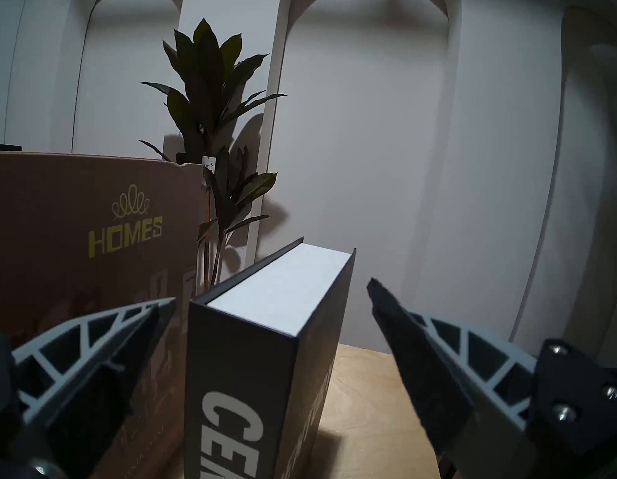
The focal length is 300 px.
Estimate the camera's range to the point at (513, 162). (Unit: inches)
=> Maybe 48.4 in.
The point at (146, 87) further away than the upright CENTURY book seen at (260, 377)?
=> yep
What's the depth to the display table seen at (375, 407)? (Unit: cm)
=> Its depth is about 38.5 cm.
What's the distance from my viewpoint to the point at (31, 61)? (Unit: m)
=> Maybe 1.318 m.
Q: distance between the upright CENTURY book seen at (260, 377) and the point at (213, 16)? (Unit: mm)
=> About 1607 mm, straight-line.
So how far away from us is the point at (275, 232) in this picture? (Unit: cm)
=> 159.7 cm or so.
